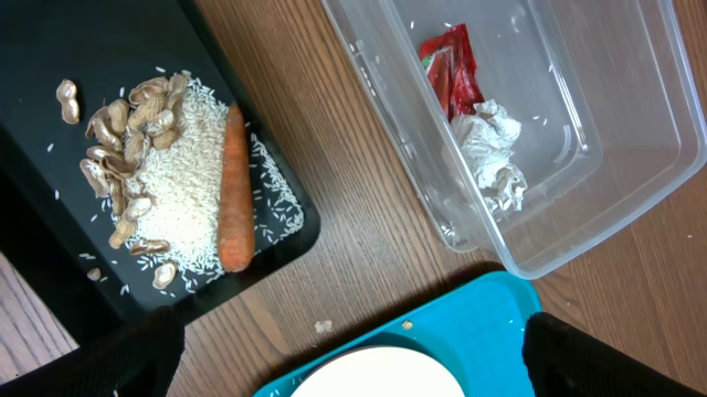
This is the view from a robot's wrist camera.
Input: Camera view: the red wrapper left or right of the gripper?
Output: Right.
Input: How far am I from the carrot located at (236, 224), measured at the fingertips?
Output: Approx. 19.1 cm.
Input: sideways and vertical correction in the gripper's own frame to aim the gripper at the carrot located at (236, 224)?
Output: 8.7 cm to the left / 6.1 cm down.
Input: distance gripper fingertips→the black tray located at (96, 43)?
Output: Approx. 28.4 cm.
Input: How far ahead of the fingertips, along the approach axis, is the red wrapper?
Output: Approx. 24.0 cm.
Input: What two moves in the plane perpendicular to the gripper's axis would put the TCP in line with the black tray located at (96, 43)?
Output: 18.5 cm to the left / 6.1 cm up.
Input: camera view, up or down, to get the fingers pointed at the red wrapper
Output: Up.
